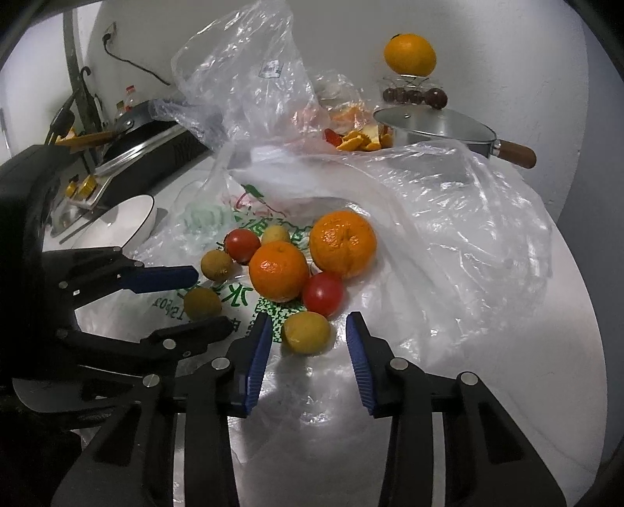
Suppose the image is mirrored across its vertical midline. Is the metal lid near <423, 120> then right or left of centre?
left
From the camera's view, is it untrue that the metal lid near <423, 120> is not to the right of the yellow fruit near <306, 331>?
yes
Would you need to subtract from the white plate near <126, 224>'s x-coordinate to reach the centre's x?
no
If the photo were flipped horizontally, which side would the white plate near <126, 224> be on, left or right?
right
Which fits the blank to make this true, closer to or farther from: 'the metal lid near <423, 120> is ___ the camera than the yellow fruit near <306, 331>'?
farther from
